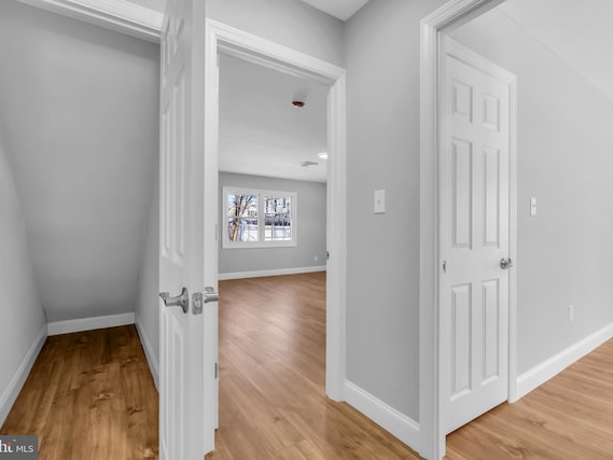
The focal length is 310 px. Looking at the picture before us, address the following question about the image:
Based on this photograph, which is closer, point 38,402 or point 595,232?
point 38,402

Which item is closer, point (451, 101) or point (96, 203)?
point (451, 101)

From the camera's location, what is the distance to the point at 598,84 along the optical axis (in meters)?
2.89

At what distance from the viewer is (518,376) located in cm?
205

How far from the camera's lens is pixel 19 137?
6.06 ft

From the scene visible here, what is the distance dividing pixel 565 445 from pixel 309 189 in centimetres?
703

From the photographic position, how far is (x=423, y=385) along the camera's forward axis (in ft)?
4.89

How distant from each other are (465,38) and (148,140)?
6.87 ft

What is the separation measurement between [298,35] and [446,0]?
82cm

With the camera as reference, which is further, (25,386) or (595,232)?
(595,232)

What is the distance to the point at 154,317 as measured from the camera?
7.32 ft

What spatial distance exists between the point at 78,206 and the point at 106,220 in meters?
0.23

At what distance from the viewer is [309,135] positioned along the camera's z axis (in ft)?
13.6

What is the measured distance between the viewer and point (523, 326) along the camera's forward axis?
2074mm

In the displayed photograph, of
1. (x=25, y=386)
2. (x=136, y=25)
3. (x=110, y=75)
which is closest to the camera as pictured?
(x=136, y=25)

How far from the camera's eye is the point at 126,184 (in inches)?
93.7

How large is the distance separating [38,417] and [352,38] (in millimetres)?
2972

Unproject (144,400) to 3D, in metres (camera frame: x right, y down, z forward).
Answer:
(-1.04, 1.09, 2.02)

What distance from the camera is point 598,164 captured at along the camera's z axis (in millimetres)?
2951

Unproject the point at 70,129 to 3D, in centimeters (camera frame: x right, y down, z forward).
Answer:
(-143, -61, 191)

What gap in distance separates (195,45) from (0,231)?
6.19 feet

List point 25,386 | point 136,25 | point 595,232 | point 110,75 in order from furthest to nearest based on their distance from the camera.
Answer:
point 595,232, point 25,386, point 110,75, point 136,25

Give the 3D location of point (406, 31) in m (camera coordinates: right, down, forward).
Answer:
(0.52, -1.03, 1.63)
